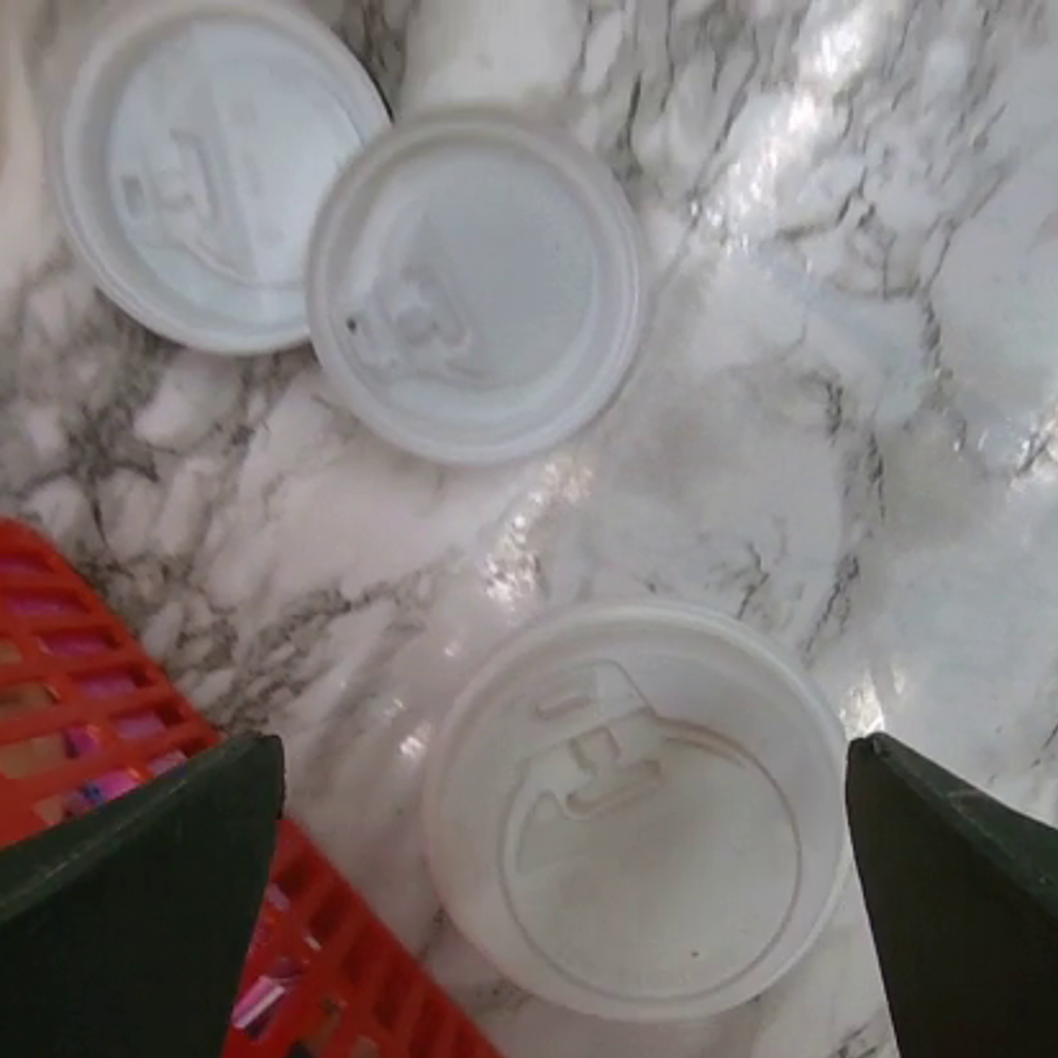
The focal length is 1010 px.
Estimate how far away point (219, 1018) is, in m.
0.125
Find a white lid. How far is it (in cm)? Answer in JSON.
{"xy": [634, 813], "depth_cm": 19.6}
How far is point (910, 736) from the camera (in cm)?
30.9
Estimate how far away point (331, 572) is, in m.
0.313
